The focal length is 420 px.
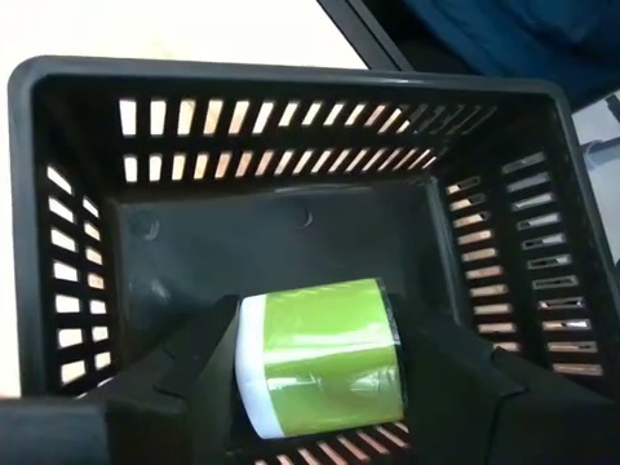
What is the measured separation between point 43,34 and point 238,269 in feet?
0.335

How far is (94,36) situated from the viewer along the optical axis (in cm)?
13.9

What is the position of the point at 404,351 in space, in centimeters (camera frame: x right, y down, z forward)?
(2.0, 2.6, 9.2)

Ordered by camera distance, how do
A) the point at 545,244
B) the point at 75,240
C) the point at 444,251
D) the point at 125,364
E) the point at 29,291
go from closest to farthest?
the point at 29,291 < the point at 75,240 < the point at 125,364 < the point at 545,244 < the point at 444,251

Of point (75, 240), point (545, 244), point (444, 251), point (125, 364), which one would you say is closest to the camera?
point (75, 240)

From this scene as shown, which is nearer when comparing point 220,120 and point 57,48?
point 220,120

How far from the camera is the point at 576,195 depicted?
0.447 feet

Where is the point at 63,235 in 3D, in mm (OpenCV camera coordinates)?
(-58, 1, 94)

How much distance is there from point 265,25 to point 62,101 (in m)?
0.105

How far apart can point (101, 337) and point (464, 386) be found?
9.1 centimetres

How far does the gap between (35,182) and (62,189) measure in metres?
0.016

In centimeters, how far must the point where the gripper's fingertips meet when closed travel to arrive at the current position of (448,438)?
4.4

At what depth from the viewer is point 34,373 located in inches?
2.90

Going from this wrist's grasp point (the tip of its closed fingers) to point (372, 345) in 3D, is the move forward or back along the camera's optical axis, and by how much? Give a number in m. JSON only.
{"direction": "back", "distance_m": 0.023}

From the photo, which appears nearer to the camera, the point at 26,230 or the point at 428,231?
the point at 26,230

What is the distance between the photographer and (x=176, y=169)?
12.8 centimetres

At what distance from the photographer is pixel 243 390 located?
88mm

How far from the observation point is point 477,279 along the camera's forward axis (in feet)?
0.545

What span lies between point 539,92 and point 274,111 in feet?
0.278

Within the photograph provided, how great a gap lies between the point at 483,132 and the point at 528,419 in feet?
0.390

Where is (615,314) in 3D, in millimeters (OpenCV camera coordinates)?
(90, 24, 129)

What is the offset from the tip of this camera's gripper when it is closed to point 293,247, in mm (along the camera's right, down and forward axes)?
(-7, -15, 40)

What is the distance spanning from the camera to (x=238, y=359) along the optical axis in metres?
0.089

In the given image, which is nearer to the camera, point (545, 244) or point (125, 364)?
point (125, 364)

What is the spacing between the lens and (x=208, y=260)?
137mm

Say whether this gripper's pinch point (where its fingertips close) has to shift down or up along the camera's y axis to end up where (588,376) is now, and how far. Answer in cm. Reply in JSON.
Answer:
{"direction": "down", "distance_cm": 2.5}

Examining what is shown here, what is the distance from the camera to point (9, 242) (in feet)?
0.381
